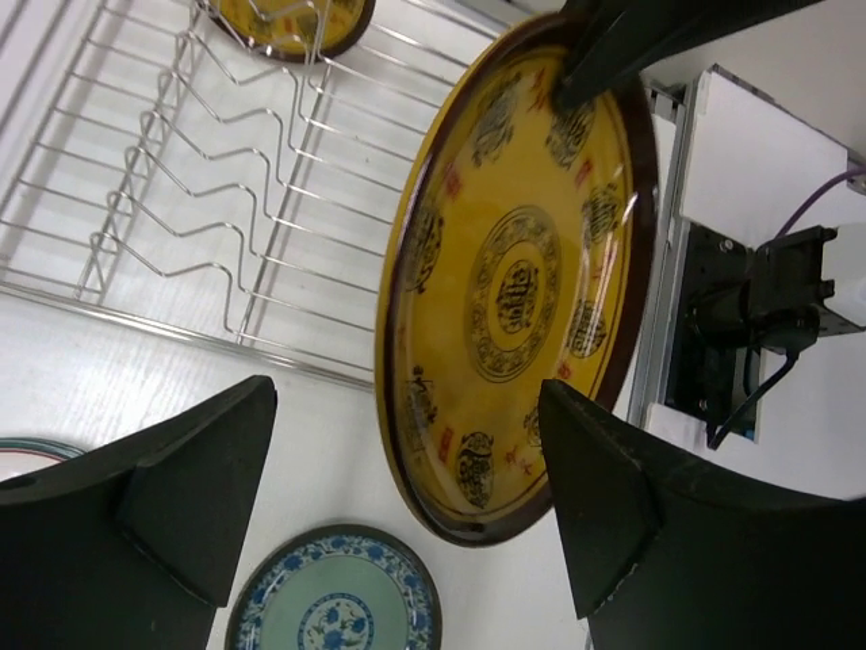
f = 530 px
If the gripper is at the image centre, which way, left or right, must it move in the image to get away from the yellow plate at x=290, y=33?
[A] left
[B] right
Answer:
[B]
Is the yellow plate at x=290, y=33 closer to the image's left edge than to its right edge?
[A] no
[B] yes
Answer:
[B]
